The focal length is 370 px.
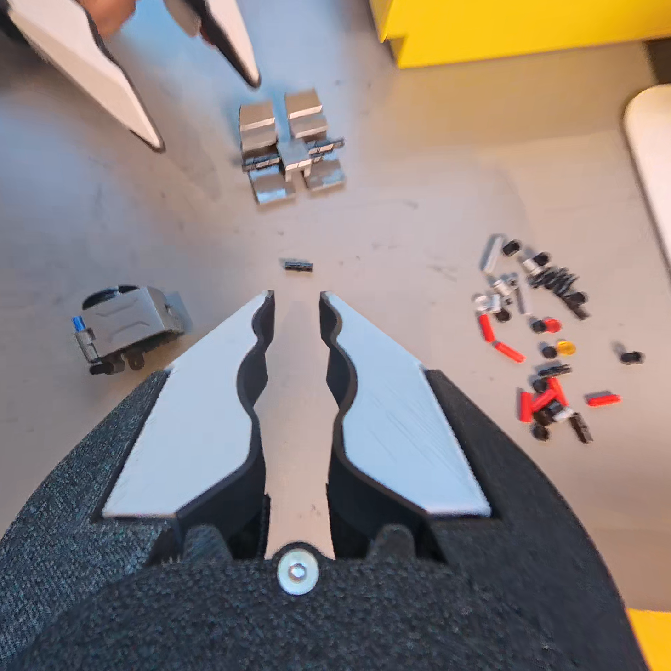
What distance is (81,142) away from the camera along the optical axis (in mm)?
216

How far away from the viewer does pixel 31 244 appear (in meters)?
0.200

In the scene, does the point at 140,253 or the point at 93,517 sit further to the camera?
the point at 140,253

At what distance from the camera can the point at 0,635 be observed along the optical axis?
0.045 meters

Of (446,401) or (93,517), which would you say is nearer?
(93,517)

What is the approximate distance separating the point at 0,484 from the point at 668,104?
17.94 inches

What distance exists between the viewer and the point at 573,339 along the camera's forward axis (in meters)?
0.225

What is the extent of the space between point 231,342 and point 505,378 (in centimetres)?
16.9

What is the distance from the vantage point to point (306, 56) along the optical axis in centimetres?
24.6

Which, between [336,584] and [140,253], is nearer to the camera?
[336,584]

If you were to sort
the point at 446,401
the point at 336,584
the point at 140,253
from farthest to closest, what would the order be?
1. the point at 140,253
2. the point at 446,401
3. the point at 336,584

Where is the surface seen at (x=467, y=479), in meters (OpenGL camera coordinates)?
(0.024, -0.027, -0.071)

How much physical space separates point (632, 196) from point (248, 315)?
263 millimetres

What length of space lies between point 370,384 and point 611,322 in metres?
0.205

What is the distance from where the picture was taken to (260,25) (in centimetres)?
24.7

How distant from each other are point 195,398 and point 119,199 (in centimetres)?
18.8

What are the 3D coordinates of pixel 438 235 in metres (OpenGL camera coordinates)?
(0.061, 0.061, -0.230)

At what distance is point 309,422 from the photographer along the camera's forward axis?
0.651 feet

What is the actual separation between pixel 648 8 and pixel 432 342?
0.823ft

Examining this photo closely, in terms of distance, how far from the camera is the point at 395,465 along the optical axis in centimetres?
7.2

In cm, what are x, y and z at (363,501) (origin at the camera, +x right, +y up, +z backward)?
(0.5, -3.2, -7.2)

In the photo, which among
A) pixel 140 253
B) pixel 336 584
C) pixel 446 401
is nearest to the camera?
pixel 336 584

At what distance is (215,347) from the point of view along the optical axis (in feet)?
0.328
